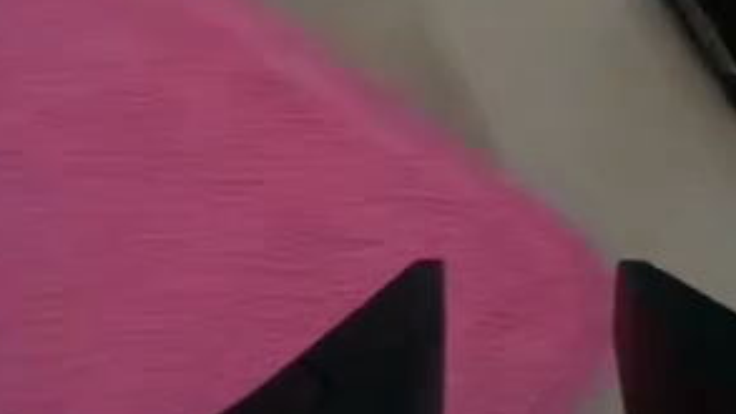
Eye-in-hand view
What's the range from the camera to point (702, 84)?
The camera is 0.188 meters from point (702, 84).
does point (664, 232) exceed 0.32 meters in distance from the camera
No
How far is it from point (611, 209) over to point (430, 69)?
Estimated: 0.053 meters.
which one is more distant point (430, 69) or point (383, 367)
The more distant is point (430, 69).
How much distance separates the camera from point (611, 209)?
I'd say 0.175 meters.
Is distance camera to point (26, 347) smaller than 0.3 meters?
Yes
